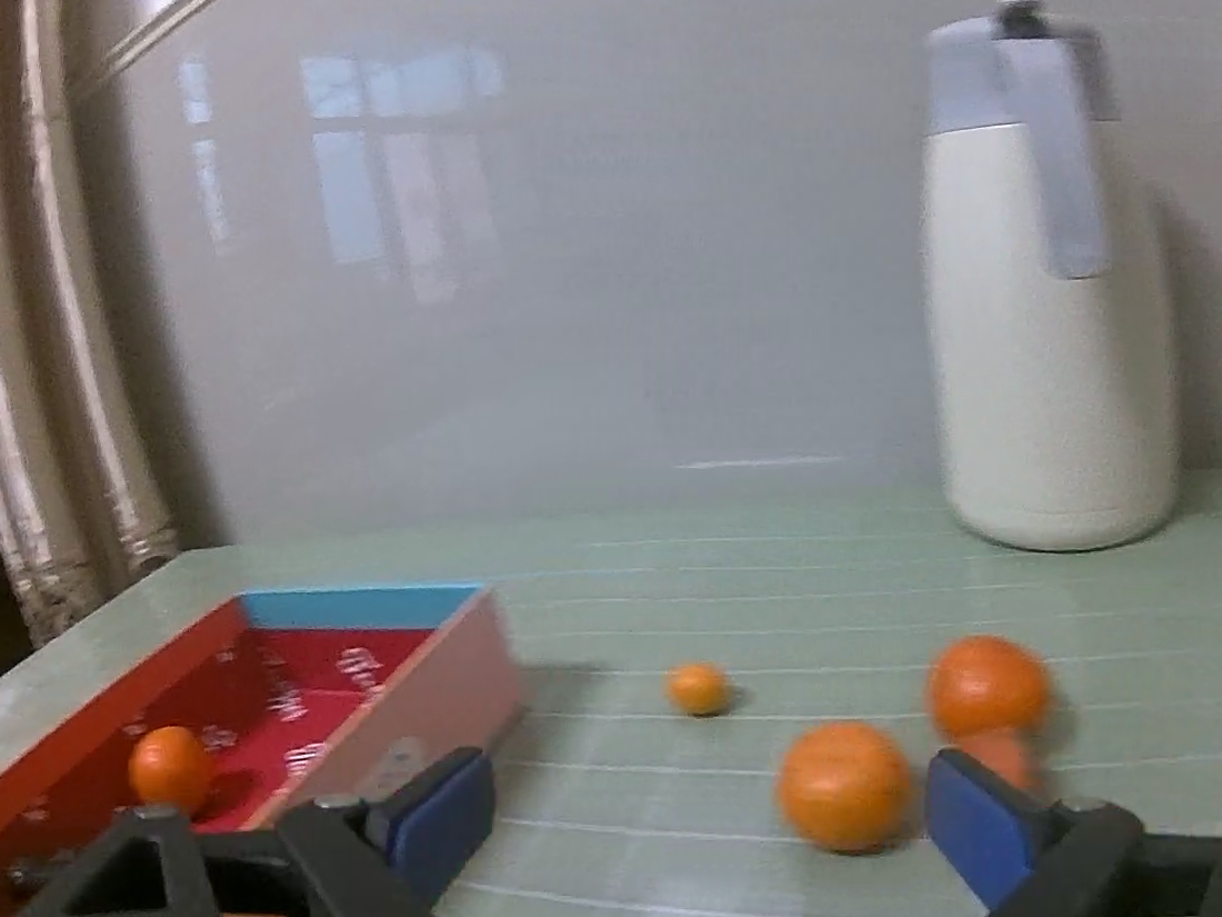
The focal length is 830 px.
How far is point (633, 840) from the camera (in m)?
0.27
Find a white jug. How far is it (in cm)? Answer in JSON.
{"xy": [1054, 311], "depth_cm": 34.3}
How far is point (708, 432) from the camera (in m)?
0.56
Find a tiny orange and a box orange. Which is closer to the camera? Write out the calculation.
Tiny orange: pixel (695, 687), depth ~ 32.0 cm
Box orange: pixel (170, 767), depth ~ 28.2 cm
Comparison: 28.2 < 32.0
Closer to the camera: box orange
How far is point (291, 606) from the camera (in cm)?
37.5
